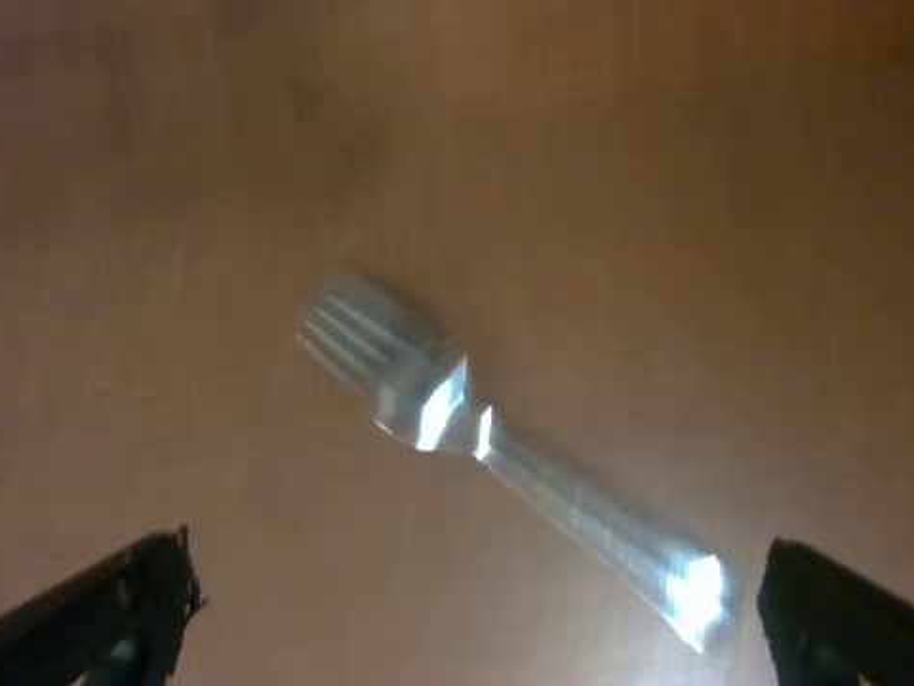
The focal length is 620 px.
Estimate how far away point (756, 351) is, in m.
0.223
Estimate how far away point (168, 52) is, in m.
0.205
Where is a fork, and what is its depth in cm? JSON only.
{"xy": [372, 342], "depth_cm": 21.2}
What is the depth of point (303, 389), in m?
0.210
